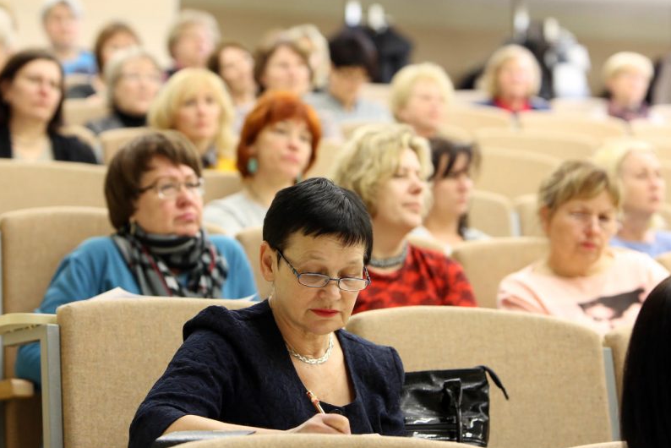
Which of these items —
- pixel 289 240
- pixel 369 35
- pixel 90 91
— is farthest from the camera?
pixel 369 35

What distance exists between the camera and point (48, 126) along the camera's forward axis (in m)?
7.89

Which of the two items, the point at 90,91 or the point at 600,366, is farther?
the point at 90,91

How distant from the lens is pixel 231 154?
326 inches

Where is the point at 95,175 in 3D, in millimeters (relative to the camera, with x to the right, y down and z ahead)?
(-720, -146, 6781)

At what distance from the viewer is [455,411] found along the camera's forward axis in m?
4.03

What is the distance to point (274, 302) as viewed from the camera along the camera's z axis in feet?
12.5

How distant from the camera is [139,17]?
15540mm

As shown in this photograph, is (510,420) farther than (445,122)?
No

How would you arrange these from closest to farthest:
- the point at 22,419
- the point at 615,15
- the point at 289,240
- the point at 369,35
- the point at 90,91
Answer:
the point at 289,240
the point at 22,419
the point at 90,91
the point at 369,35
the point at 615,15

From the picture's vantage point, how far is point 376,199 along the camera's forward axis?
19.4ft

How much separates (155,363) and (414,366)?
53cm

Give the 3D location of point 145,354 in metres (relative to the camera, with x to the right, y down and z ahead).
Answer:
(-0.36, 0.25, 4.28)

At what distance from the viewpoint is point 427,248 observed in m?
6.15

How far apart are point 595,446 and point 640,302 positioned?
249cm

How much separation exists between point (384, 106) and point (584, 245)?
18.7 feet

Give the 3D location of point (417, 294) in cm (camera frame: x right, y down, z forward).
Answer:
(21, 18, 570)

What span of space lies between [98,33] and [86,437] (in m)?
7.58

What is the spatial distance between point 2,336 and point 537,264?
191cm

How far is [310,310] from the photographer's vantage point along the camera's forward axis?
3.67 meters

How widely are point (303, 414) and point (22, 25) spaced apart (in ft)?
38.6

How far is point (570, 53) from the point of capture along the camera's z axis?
61.5ft

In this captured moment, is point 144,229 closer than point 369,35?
Yes
